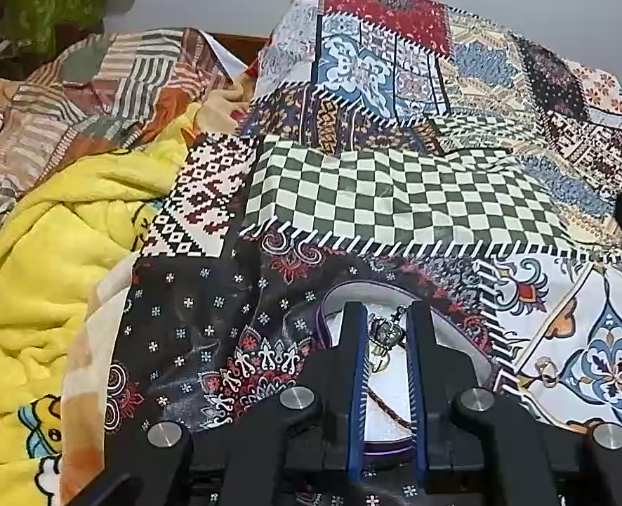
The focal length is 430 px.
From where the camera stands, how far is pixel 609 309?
0.267 metres

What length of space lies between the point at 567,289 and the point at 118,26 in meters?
1.794

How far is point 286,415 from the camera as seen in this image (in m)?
0.079

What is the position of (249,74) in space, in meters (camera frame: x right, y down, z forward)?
(-0.107, -0.281, 0.650)

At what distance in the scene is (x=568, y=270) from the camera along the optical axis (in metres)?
0.279

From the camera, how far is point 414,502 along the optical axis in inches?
7.13

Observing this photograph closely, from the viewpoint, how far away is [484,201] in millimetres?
324

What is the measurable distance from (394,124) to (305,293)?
362 millimetres

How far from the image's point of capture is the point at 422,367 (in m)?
0.090

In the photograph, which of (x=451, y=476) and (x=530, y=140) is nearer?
(x=451, y=476)

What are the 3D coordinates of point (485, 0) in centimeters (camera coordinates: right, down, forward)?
(58.6, -88.5, 123.4)

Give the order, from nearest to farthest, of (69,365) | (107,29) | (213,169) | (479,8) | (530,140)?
(69,365) < (213,169) < (530,140) < (479,8) < (107,29)

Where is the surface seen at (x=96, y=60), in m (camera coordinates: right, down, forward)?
(-0.523, -0.423, 0.850)

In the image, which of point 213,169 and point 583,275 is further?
point 213,169

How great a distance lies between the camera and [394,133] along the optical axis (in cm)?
53.6

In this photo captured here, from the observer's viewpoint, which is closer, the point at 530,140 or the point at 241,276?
the point at 241,276

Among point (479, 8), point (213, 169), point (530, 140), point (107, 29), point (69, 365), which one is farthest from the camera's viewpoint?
point (107, 29)

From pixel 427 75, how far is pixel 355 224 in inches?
17.30

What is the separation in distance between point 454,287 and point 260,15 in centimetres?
144.6

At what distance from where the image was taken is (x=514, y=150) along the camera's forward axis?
0.440m

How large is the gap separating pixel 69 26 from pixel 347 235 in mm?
1074

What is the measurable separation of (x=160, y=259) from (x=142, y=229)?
0.363ft

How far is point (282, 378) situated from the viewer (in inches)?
9.24
